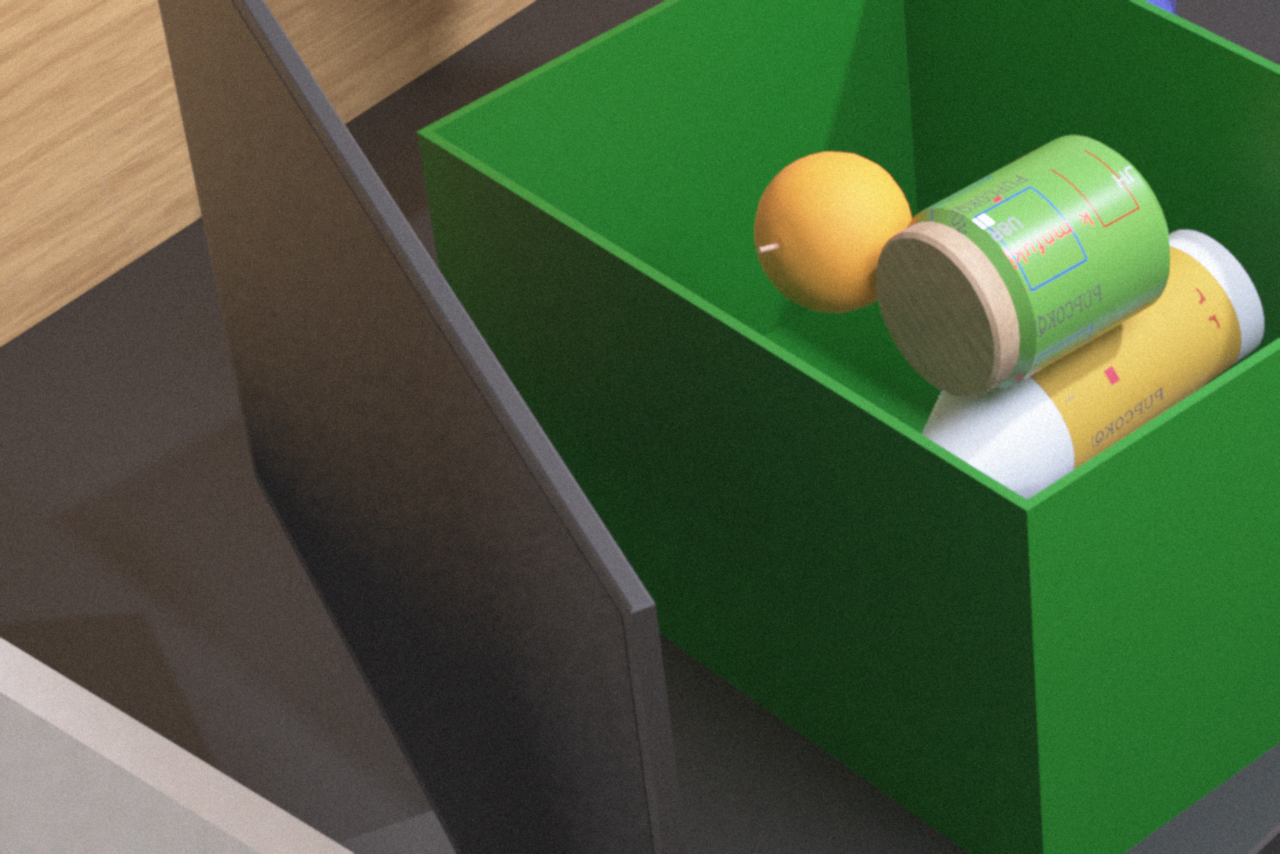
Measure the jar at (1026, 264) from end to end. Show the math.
True span ≈ 13.1 cm
Endpoints: (894, 341), (1152, 192)
Apparent span = √((1152 − 894)² + (341 − 192)²) = 298 px
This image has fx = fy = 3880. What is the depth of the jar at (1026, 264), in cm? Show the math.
Distance from the camera = focal length × true span ÷ apparent span = 3880 × 13.1 ÷ 298 = 170.6 cm
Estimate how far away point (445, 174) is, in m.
1.78
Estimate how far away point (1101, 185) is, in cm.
170.4
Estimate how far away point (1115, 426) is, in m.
1.76
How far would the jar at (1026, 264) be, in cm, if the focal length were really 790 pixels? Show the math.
Distance from the camera = focal length × true span ÷ apparent span = 790 × 13.1 ÷ 298 = 34.7 cm
